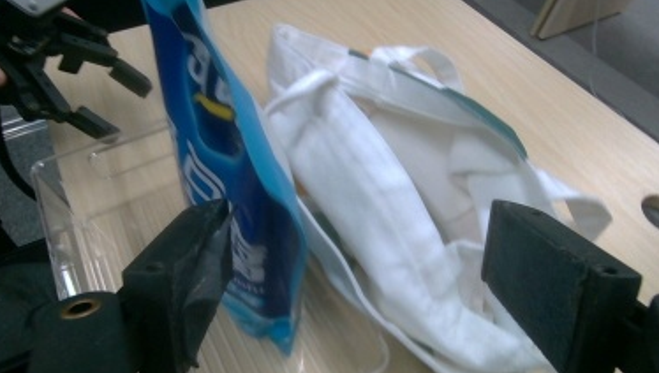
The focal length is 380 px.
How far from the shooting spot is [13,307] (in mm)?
375

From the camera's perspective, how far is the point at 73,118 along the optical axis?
0.331 metres

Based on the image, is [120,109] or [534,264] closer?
[534,264]

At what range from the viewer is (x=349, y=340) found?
0.979 ft

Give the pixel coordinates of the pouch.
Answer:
(214, 134)

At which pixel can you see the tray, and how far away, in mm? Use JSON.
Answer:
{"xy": [62, 213], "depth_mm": 327}

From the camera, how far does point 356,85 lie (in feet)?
1.216

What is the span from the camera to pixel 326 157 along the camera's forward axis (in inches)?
10.69

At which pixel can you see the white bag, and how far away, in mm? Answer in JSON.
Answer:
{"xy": [390, 187], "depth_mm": 247}

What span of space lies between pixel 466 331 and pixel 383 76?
22.0 centimetres

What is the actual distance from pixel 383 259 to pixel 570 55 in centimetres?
170.4

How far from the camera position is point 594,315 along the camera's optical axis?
0.068 meters

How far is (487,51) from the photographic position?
0.534 meters

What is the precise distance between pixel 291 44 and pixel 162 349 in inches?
14.45

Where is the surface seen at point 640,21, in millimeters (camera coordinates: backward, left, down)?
(-1715, -1363, -723)

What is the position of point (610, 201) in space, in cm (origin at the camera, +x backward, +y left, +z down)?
(-39.5, -28.7, 1.5)

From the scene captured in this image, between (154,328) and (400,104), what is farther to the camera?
(400,104)

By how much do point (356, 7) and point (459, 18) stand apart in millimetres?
153

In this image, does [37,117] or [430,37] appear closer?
[37,117]

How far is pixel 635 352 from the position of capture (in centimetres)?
6.7
